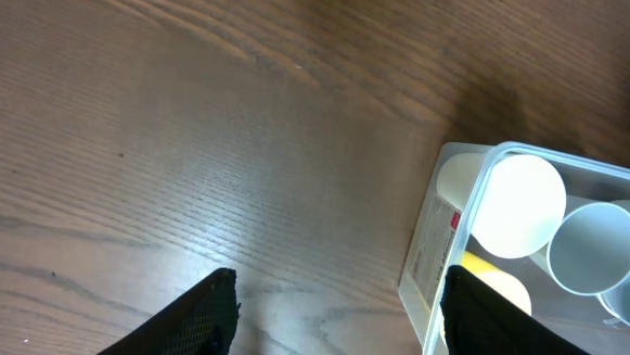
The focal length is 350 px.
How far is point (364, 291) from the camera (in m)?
0.349
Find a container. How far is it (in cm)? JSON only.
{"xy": [574, 315], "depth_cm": 39.2}
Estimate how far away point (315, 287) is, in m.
0.341
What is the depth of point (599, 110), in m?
0.352
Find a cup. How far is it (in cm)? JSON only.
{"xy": [588, 256], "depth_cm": 29.7}
